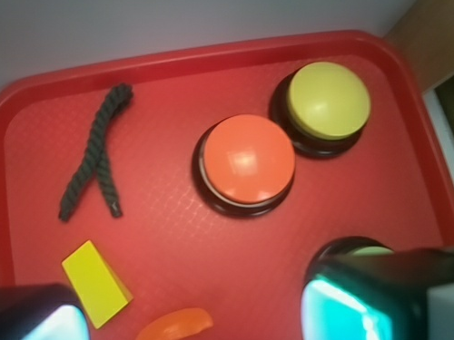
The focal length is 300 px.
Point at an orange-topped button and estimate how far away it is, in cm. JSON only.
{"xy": [247, 158], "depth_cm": 22.8}
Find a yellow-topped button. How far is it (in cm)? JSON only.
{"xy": [328, 97], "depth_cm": 24.2}
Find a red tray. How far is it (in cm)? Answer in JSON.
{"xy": [181, 255], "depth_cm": 24.6}
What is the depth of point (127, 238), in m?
0.247
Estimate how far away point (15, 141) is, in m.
0.257
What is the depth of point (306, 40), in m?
0.278
